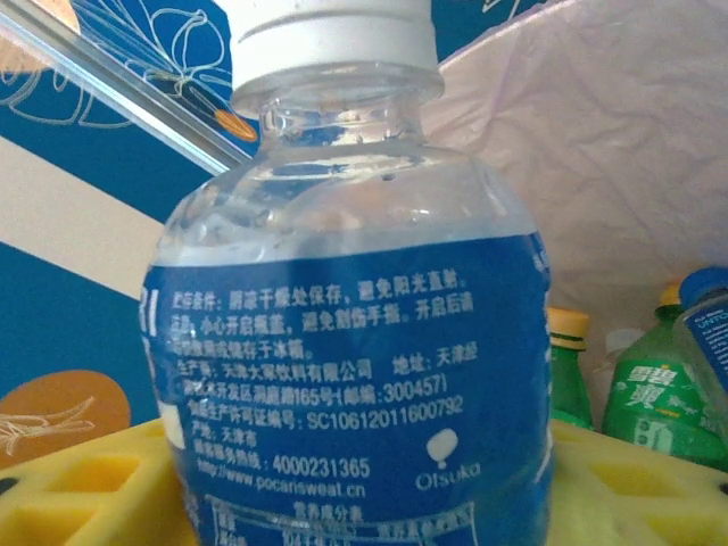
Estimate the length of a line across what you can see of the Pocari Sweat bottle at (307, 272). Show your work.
True span ~ 5.7 cm
Endpoints: (148, 272), (547, 272)
Span in pixels = 547 - 148 = 399 px
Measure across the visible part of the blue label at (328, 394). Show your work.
True span ~ 5.4 cm
Endpoints: (160, 398), (548, 390)
Span in pixels = sqrt((548 - 160)**2 + (398 - 390)**2) = 388 px
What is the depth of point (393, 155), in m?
0.069
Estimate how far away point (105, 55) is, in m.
0.525
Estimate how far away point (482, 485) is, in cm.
5.4
